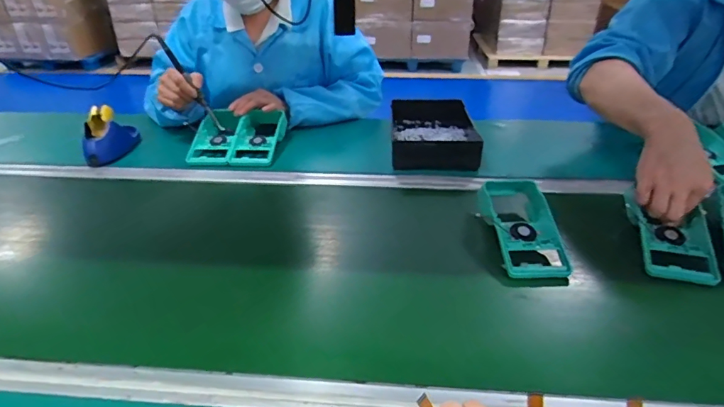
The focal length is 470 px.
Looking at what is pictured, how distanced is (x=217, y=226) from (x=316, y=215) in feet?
0.650

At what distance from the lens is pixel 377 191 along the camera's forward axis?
2.616 feet

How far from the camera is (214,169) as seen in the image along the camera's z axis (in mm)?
842

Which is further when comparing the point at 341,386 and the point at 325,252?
the point at 325,252

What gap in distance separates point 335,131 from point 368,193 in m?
0.317

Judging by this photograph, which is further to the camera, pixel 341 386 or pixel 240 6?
pixel 240 6

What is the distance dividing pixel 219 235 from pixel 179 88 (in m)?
0.300

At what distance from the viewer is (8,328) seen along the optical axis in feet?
3.426

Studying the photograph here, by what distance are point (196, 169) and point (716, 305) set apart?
2.656 feet

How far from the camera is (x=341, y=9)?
2.152ft

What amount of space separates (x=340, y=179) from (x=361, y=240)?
115 millimetres

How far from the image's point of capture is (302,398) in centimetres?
42.6

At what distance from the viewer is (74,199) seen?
90.9 centimetres

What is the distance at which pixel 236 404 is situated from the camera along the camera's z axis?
1.387ft

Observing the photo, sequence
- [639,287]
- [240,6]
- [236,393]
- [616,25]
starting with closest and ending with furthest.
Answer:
[236,393]
[639,287]
[616,25]
[240,6]

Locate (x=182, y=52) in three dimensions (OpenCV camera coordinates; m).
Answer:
(-0.416, -0.350, 1.080)

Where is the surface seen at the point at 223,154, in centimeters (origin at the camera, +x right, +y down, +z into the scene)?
(-26.8, -9.5, 89.9)

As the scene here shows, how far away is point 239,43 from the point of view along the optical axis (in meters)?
1.043

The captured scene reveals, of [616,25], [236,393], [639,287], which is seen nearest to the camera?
[236,393]

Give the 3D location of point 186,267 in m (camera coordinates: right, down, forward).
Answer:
(-0.348, 0.127, 0.920)

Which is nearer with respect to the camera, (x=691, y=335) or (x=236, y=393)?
(x=236, y=393)

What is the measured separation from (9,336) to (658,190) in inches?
51.53

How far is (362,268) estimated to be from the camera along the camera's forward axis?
847 millimetres
